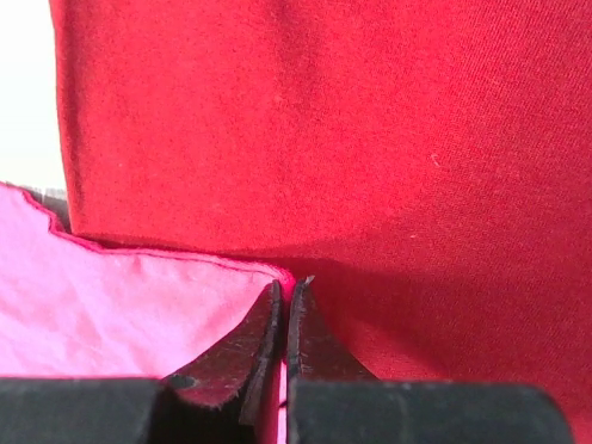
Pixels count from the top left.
Q1. What is the depth value of the spot at pixel <489, 71> in m? Tell me briefly.
A1. It's about 0.113 m away.

Q2. Work out how far the spot at pixel <396, 273> is from the camera's viewpoint. Use m. Tell me briefly.
A2. 0.137 m.

Q3. Can you tell me whether the spot at pixel <438, 210> or the spot at pixel <179, 13> is closer to the camera? Tell me briefly.
A3. The spot at pixel <438, 210> is closest.

Q4. which one closer to camera, the spot at pixel <560, 384> or the spot at pixel <259, 198>? Tell me briefly.
A4. The spot at pixel <560, 384>.

Q5. Give me the range from the camera to the spot at pixel <389, 209>. Use m. Tell me briefly.
A5. 0.134 m from the camera.

Q6. Quick check: how far is the spot at pixel <489, 71> from the spot at pixel <396, 273> in m? Tell me briefly.
A6. About 0.060 m.

Q7. Checking: how far is the spot at pixel <259, 198> from the spot at pixel <560, 384> in m? Tell me briefly.
A7. Straight line: 0.102 m.

